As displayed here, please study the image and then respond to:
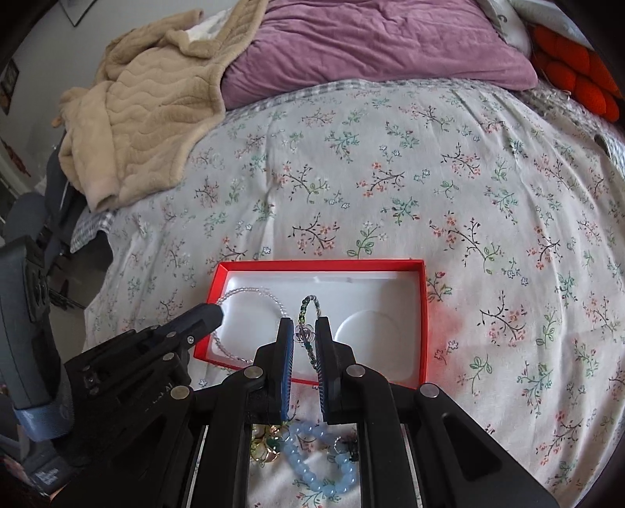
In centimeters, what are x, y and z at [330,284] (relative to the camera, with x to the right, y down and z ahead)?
(2.1, 1.7, 20.7)

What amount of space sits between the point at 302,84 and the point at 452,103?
0.337m

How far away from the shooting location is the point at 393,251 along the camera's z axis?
238 millimetres

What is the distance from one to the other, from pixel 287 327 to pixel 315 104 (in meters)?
0.400

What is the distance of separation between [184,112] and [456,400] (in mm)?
730

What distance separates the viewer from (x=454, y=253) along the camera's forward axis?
214 mm

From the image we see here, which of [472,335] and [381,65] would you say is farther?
[381,65]

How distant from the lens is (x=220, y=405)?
0.061m

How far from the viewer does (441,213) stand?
0.773 feet

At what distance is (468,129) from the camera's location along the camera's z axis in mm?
251

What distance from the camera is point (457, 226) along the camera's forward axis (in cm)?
22.3

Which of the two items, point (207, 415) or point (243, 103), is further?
point (243, 103)

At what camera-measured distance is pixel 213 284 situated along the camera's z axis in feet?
0.717

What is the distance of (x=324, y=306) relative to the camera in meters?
0.200

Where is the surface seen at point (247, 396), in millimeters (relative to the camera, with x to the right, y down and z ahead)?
(-19, 42, 67)

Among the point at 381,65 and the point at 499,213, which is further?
the point at 381,65

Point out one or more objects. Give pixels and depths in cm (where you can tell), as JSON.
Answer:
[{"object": "purple pillow", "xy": [374, 42]}, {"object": "white insert", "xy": [374, 319], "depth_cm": 18.3}, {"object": "green beaded bracelet", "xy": [310, 307]}, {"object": "clear beaded bracelet", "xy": [250, 290]}, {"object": "box", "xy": [381, 299], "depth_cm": 18.7}, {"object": "light blue bead bracelet", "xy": [324, 465]}]

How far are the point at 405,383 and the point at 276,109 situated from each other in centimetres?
47.7
